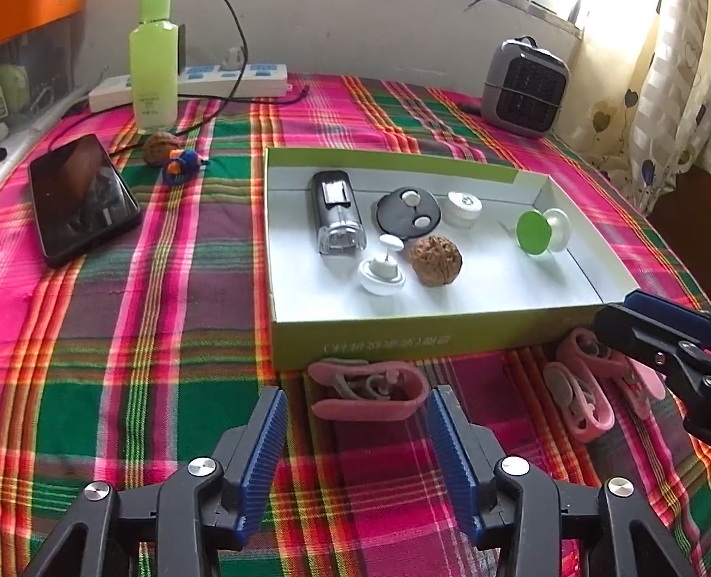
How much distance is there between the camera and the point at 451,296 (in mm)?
209

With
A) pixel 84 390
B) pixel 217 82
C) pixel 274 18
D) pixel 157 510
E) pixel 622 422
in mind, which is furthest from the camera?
pixel 274 18

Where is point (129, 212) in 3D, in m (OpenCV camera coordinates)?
(-0.146, -0.050, 0.204)

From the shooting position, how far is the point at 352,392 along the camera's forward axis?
0.146 m

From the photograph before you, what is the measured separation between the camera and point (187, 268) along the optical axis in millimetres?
190

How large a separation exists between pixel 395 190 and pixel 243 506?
21.4cm

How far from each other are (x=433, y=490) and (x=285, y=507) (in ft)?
0.199

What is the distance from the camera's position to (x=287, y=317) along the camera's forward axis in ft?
0.587

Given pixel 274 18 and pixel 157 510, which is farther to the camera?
pixel 274 18

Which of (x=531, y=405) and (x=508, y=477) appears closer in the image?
(x=508, y=477)

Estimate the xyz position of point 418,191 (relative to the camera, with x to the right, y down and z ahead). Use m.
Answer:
(0.042, -0.065, 0.237)

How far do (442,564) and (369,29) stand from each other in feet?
2.216

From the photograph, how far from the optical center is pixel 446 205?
0.830ft

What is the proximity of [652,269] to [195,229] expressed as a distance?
412 millimetres

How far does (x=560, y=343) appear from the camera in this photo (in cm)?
20.1

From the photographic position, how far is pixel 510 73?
39.2 cm

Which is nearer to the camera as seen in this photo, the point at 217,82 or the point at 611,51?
the point at 217,82

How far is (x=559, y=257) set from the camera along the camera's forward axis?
10.22 inches

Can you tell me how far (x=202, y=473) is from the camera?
2.87 inches

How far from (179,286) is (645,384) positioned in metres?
0.271

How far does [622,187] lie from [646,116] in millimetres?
193

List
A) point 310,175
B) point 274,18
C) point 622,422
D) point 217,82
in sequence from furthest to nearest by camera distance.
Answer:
point 274,18 → point 217,82 → point 310,175 → point 622,422

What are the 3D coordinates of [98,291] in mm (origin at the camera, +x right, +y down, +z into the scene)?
(-143, 0, 170)
